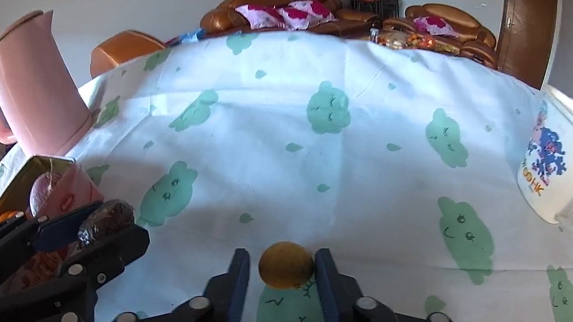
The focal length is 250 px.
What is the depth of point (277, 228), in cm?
15.1
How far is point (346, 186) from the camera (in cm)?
16.8
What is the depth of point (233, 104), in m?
0.251
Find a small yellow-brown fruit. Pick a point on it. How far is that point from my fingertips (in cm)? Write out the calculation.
Where the fingertips would meet: pixel (282, 260), depth ~ 12.9 cm
Small yellow-brown fruit: pixel (286, 265), depth ~ 11.2 cm
Forward = object depth - fingertip depth = 11.2 - 12.9 = -1.7 cm
Right of the fingertips ~ 0.2 cm
Down from the fingertips ~ -0.2 cm
Distance = sqrt(forward**2 + right**2 + down**2) = sqrt((-1.7)**2 + 0.2**2 + (-0.2)**2) = 1.7 cm
